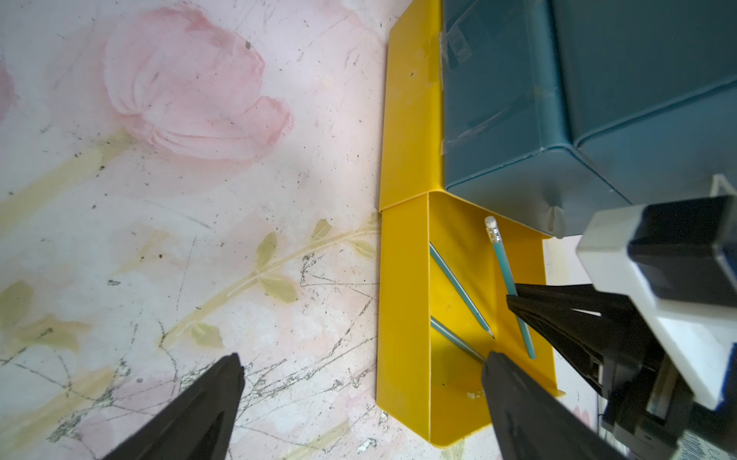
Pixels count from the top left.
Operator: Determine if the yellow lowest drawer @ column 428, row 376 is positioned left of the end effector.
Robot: Nope.
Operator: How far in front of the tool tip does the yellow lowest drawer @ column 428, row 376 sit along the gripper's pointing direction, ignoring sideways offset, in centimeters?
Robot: 5.0 centimeters.
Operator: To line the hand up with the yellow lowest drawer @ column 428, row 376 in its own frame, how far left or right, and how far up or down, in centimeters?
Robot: Right 4.4 centimeters, then down 7.7 centimeters.
